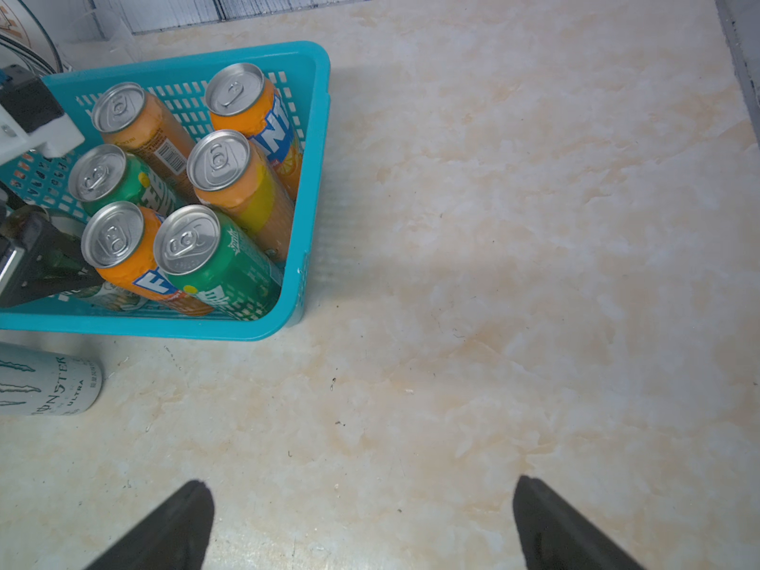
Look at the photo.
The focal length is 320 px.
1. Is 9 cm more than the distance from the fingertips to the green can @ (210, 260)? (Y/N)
N
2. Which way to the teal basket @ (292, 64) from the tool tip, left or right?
Left
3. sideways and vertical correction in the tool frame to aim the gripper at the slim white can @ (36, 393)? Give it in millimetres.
Left by 298 mm; down by 108 mm
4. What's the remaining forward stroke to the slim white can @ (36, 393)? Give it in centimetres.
Roughly 15.7 cm
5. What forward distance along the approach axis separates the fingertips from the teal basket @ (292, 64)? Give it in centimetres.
Roughly 29.2 cm
